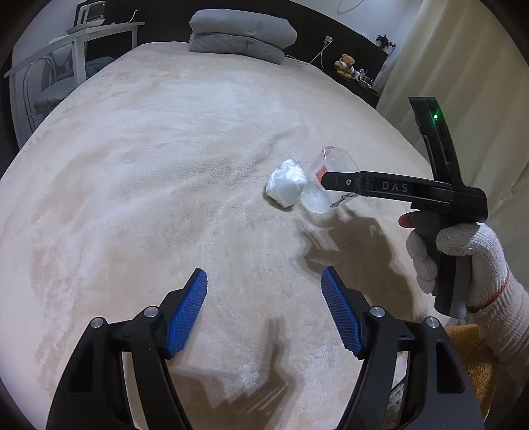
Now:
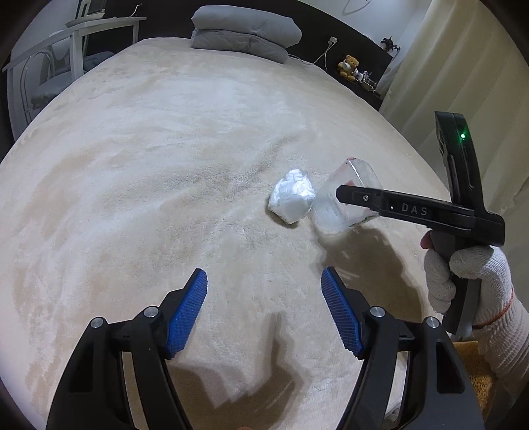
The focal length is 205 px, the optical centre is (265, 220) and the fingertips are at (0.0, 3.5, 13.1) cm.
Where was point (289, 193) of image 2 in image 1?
[283, 179]
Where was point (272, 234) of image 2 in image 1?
[269, 215]
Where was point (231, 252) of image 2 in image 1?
[233, 231]
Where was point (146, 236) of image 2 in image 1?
[159, 217]
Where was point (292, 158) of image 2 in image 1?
[287, 151]
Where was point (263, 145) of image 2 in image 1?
[260, 140]
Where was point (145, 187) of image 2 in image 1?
[157, 176]
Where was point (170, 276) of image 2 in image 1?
[180, 250]
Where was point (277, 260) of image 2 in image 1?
[274, 237]
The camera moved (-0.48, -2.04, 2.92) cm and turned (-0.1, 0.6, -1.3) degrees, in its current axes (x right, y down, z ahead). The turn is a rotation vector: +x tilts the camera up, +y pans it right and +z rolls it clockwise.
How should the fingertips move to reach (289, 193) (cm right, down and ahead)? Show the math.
In image 1: (283, 179)
Lens distortion: small
Corrected for the turn = (283, 179) rotated by (0.1, -0.6, 1.3) degrees = (282, 179)
Shift in y = 179 - 193 = -14 px
Pixels from centre = 179 - 220 = -41 px
Depth = (focal length × move down - pixels from centre × move ahead) / shift = (205 × (-2.04) - (-41) × 2.92) / (-14) = (-418.2 - (-119.72)) / (-14) = -298.48 / (-14) = 21.3 cm
Right of the camera = (x - centre x) × depth / focal length = (289 - 265) × 21.3 / 205 = 2.5 cm
Down from the camera = (y - centre y) × depth / focal length = (193 - 220) × 21.3 / 205 = -2.8 cm
From the fingertips = (right, down, depth) - fingertips = (2.5, -2.8, 21.3) - (0.0, 3.5, 13.1) = (2.5, -6.3, 8.2) cm
Is that point where the fingertips would close? no
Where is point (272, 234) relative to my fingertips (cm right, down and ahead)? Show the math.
In image 1: (269, 215)
Lens distortion: small
Corrected for the turn = (269, 215) rotated by (0.1, -0.6, 1.3) degrees = (267, 215)
Shift in y = 215 - 234 = -19 px
Pixels from centre = 215 - 220 = -5 px
Depth = (focal length × move down - pixels from centre × move ahead) / shift = (205 × (-2.04) - (-5) × 2.92) / (-19) = (-418.2 - (-14.6)) / (-19) = -403.6 / (-19) = 21.2 cm
Right of the camera = (x - centre x) × depth / focal length = (272 - 265) × 21.2 / 205 = 0.7 cm
Down from the camera = (y - centre y) × depth / focal length = (234 - 220) × 21.2 / 205 = 1.4 cm
From the fingertips = (right, down, depth) - fingertips = (0.7, 1.4, 21.2) - (0.0, 3.5, 13.1) = (0.7, -2.1, 8.1) cm
Is that point where the fingertips would close? no
